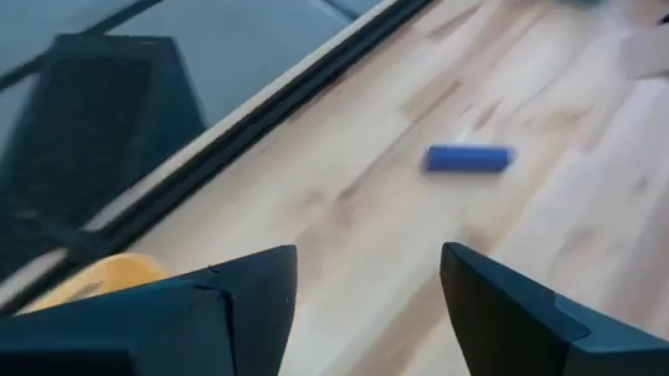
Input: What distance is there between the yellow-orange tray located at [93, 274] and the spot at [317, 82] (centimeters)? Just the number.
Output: 26.7
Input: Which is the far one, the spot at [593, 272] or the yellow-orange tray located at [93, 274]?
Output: spot at [593, 272]
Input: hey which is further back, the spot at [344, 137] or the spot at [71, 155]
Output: spot at [71, 155]
